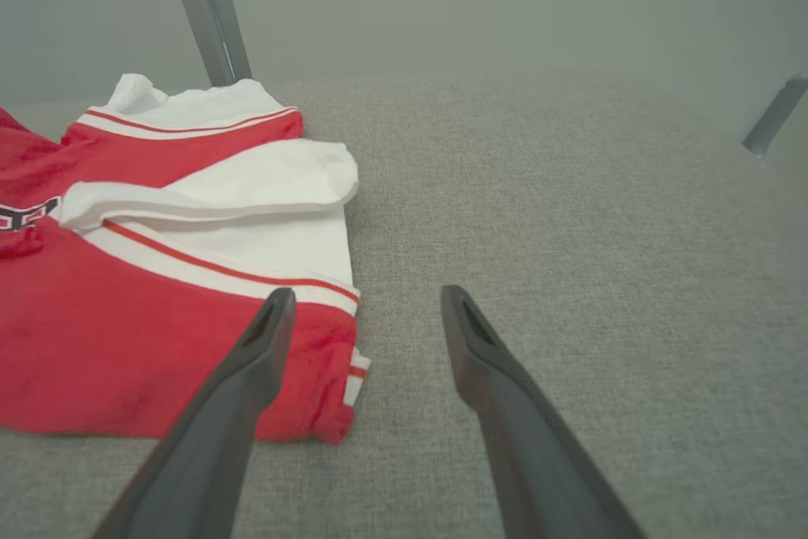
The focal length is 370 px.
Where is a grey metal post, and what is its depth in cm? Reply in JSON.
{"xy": [217, 40], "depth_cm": 54.7}
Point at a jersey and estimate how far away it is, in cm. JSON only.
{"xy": [25, 322], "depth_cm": 15.4}
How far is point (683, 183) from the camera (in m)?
0.213
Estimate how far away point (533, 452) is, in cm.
6.3
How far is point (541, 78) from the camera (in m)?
0.303
